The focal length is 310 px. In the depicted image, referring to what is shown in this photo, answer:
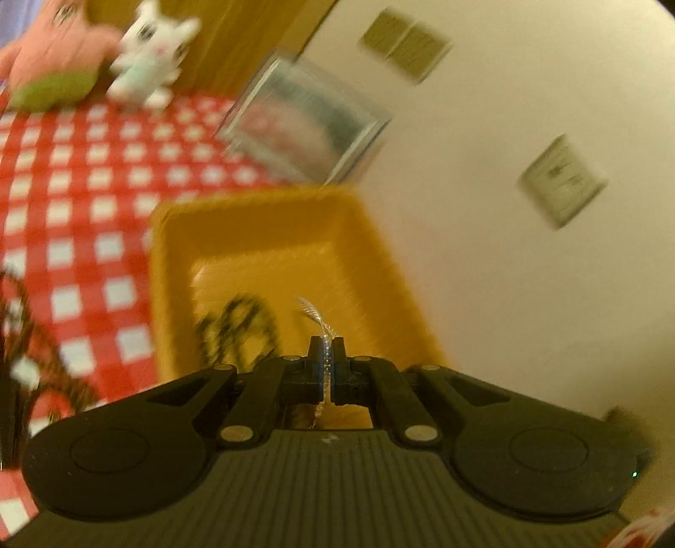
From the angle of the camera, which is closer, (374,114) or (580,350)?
(580,350)

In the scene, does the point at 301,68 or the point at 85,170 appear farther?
the point at 301,68

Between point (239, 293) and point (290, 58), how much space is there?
14.12 inches

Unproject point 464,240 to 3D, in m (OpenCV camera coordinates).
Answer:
(0.182, -0.037, 0.399)

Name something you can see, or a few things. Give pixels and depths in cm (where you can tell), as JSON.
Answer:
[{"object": "pearl strand", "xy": [314, 317]}, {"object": "yellow tray", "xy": [262, 223], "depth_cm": 31.0}]

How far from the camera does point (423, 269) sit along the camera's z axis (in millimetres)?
449

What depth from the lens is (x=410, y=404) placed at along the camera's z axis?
2.83 inches

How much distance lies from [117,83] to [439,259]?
1.798 ft

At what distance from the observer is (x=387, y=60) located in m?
0.437

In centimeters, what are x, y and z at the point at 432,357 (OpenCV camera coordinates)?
(8.1, 7.1, 23.3)

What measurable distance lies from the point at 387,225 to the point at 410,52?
290 millimetres

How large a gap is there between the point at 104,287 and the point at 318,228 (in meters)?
0.229

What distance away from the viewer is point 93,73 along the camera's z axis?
11.74 inches

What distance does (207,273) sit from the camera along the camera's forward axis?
29.6 centimetres

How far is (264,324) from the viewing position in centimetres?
28.3

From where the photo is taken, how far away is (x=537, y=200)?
0.320m

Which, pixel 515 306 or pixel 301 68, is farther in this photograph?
pixel 301 68

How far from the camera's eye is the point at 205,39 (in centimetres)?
43.5
